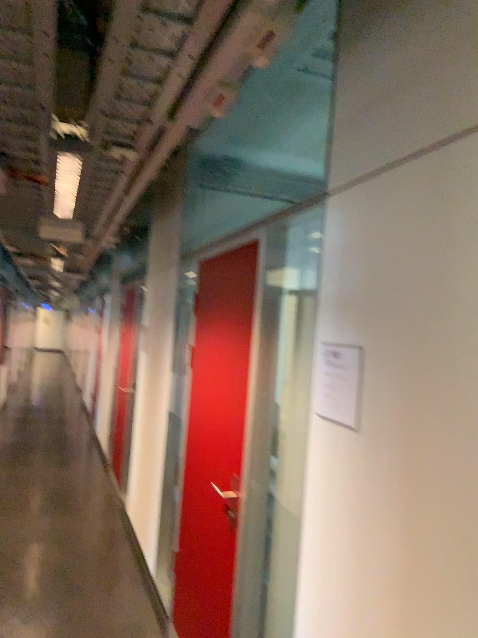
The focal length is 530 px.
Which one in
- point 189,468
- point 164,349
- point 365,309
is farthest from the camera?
point 164,349

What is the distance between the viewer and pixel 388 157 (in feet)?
4.45

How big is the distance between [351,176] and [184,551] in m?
2.43

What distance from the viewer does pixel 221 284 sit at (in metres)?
2.68

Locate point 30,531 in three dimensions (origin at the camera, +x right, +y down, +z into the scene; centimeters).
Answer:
(-168, 176, 426)

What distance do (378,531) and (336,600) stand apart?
345 mm

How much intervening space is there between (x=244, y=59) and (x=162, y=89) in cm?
28

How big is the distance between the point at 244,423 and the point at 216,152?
85.9 inches

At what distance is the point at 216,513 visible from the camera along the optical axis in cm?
250

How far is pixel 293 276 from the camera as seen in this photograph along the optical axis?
2023 millimetres

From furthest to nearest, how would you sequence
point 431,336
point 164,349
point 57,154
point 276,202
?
point 276,202 → point 164,349 → point 57,154 → point 431,336

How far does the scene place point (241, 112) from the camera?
3318 mm

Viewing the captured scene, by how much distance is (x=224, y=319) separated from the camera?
8.54 feet

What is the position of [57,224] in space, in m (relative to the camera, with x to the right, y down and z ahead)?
(-1.02, -0.49, 2.98)

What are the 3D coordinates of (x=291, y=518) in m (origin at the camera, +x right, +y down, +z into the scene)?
(0.20, 0.76, 1.94)

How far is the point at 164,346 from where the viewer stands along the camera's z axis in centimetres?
415

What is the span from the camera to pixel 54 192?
6.84 ft

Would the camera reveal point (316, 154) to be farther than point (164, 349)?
No

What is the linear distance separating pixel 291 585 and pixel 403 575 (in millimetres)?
873

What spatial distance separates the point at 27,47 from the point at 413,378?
117cm

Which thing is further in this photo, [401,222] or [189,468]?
[189,468]

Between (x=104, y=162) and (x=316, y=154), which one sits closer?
(x=104, y=162)

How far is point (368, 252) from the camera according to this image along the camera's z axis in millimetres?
1420
